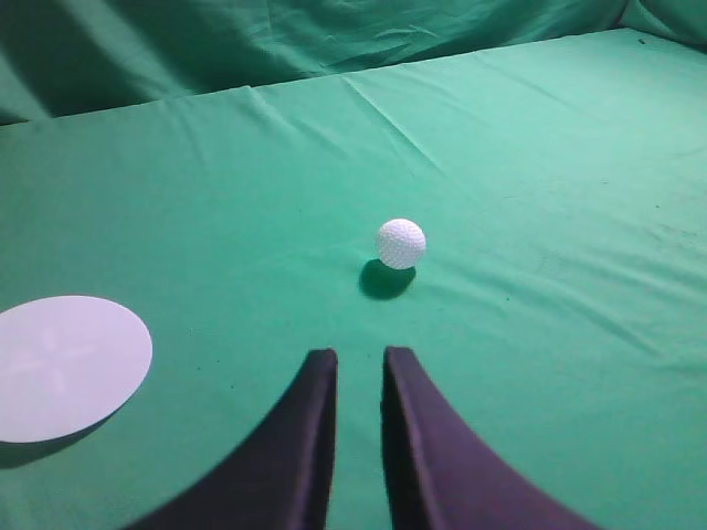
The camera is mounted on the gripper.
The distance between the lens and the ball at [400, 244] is 41.0 cm.
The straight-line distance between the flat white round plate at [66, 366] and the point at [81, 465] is 7.1 cm.
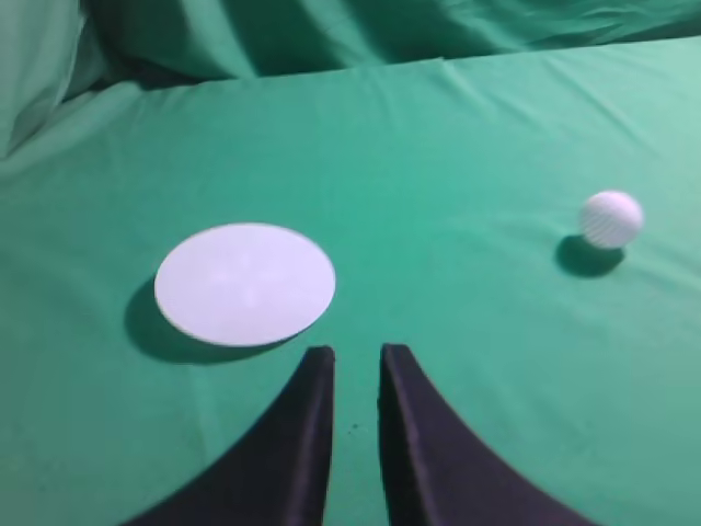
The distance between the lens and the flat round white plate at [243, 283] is 36.0 cm.
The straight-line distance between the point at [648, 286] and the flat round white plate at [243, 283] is 26.4 cm.
